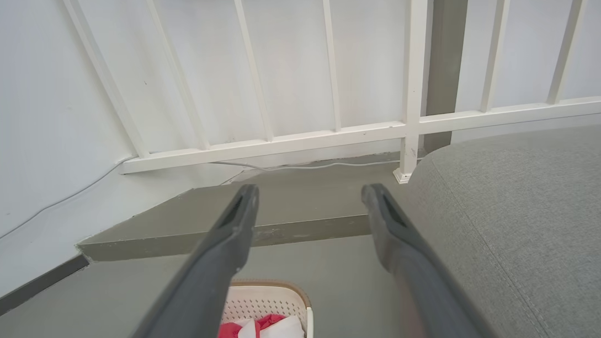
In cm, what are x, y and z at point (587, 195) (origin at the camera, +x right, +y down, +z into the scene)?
(30.1, 2.8, 26.8)

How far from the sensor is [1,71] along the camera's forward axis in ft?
1.894

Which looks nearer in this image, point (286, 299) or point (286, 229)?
point (286, 299)

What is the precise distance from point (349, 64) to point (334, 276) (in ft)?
2.180

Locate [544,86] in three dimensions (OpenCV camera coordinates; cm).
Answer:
(74.3, -25.2, 78.9)

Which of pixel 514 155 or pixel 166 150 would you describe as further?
pixel 166 150

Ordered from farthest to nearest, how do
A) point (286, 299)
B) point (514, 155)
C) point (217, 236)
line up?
point (286, 299), point (514, 155), point (217, 236)

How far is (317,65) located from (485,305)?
816mm

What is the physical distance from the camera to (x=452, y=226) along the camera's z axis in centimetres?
33.7

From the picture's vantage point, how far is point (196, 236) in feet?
2.472

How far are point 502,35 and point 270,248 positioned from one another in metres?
0.794

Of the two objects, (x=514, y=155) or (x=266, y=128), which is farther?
(x=266, y=128)

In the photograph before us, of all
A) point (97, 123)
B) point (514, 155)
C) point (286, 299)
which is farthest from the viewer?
point (97, 123)

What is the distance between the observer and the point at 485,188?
336 millimetres

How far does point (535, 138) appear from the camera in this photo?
38.9 centimetres

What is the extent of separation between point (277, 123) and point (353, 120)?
27.8cm

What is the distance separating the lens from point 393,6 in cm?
81.0

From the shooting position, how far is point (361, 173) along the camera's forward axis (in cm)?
88.7

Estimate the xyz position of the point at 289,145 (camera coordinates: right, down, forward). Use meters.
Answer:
(-0.031, -0.067, 0.758)

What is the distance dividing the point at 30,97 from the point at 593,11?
142.1 cm

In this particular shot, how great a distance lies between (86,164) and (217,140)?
0.401 meters

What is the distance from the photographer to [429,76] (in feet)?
2.988

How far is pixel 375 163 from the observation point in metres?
0.927
